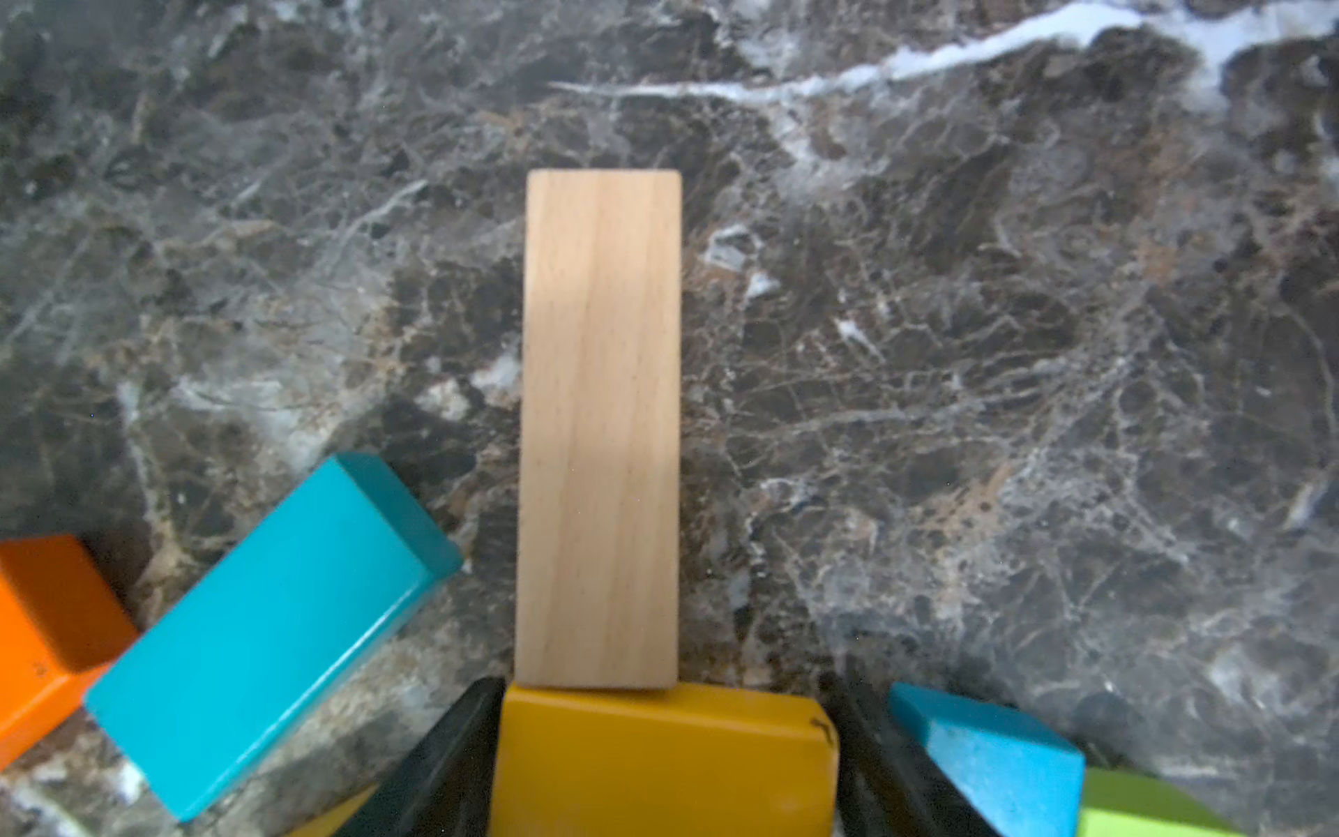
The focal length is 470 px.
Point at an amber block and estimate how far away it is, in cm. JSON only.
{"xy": [662, 767], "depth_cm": 8.0}
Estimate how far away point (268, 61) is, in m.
0.106
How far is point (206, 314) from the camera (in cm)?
10.3
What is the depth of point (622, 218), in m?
0.089
